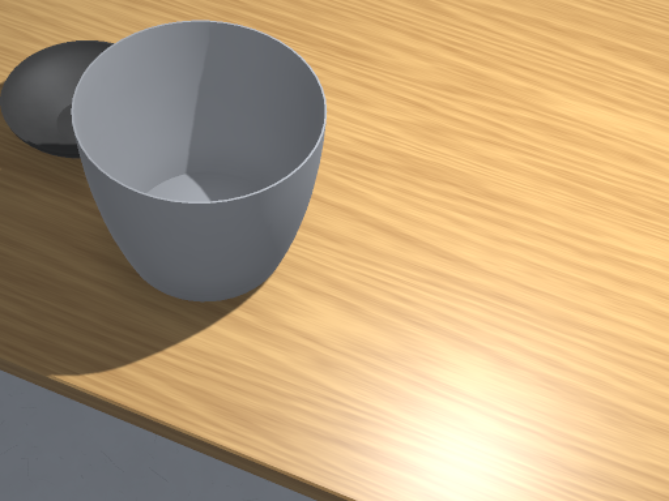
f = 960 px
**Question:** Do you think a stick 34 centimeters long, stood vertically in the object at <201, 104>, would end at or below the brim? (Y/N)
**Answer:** N

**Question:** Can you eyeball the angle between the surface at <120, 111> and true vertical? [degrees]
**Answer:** 6 degrees

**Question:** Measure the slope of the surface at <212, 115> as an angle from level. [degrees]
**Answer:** 80 degrees

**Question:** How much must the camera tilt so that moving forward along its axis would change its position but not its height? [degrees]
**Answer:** 54 degrees

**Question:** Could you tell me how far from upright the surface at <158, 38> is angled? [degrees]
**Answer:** 1 degree

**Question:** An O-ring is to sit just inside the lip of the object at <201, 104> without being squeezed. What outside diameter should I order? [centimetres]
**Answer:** 20 centimeters

